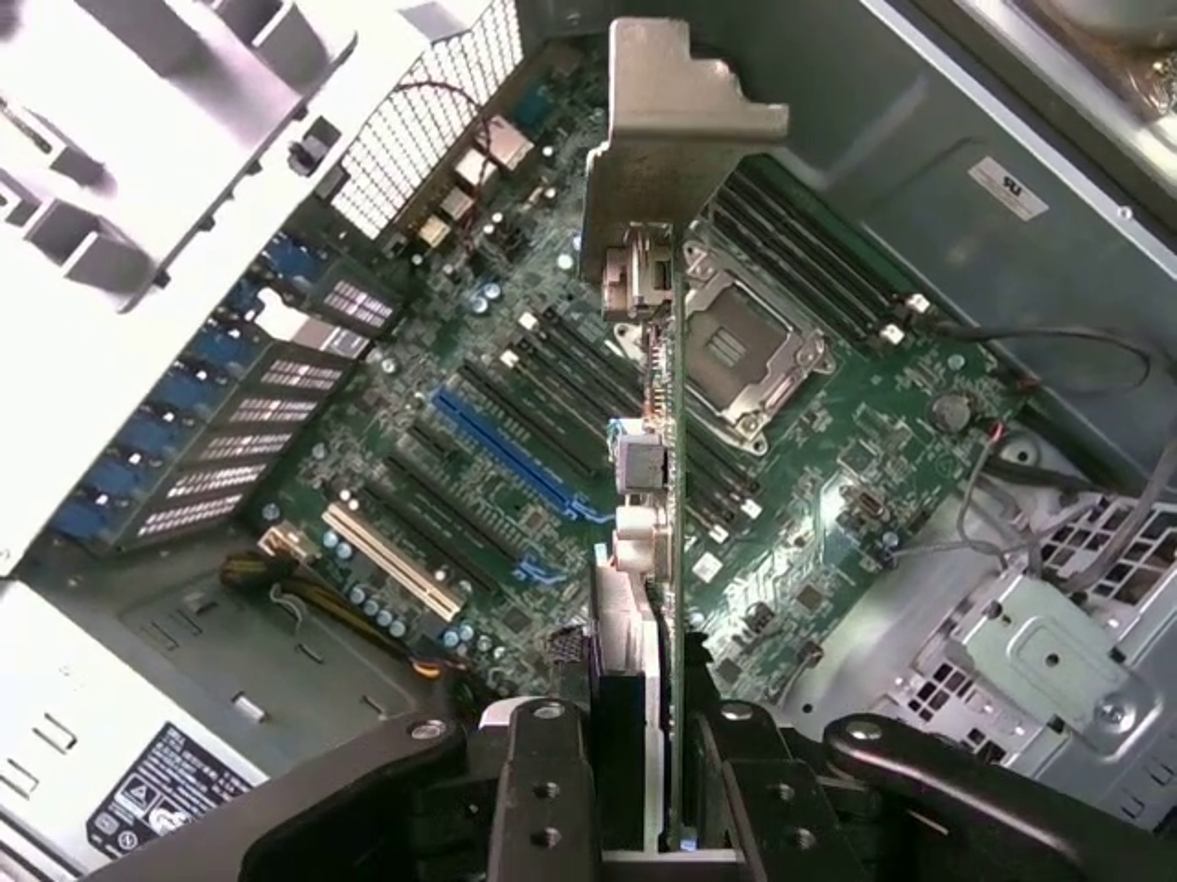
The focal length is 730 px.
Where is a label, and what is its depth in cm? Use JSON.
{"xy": [986, 173], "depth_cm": 27.6}
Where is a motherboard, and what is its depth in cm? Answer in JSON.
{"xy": [447, 495], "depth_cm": 37.8}
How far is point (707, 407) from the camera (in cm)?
38.0
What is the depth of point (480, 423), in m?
0.375
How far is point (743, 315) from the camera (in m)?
0.379
